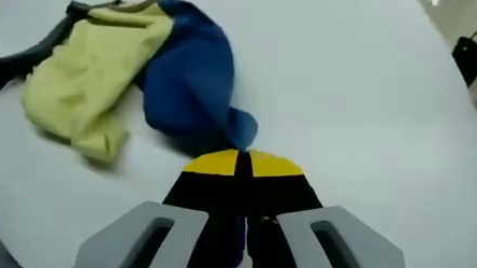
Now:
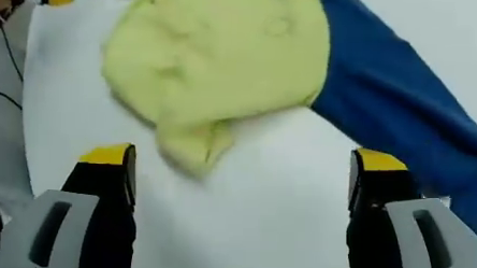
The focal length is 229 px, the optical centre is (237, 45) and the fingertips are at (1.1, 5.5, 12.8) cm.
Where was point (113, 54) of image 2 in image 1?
[32, 101]
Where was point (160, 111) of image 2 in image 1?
[71, 127]
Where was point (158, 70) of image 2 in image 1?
[67, 100]
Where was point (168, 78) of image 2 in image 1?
[77, 104]
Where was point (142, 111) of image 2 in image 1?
[65, 132]
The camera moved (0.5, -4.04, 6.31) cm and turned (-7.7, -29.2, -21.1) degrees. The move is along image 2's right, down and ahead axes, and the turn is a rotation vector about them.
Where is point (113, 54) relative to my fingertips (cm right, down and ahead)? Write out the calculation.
Match in image 1: (32, 101)
Lens distortion: too large to triangulate
Depth by eye ≈ 22.3 cm
Right of the camera ≈ -13.5 cm
Down from the camera ≈ 1.0 cm
Offset = (right, down, depth) - fingertips = (-13.5, 1.0, 22.3) - (1.1, 5.5, 12.8) = (-14.6, -4.5, 9.5) cm
Between the fingers? no
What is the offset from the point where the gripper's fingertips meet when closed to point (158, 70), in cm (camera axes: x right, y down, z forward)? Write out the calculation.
Match in image 1: (67, 100)
Lens distortion: too large to triangulate
Depth by eye ≈ 21.4 cm
Right of the camera ≈ -7.7 cm
Down from the camera ≈ 2.5 cm
Offset = (right, down, depth) - fingertips = (-7.7, 2.5, 21.4) - (1.1, 5.5, 12.8) = (-8.8, -3.0, 8.6) cm
Between the fingers? no
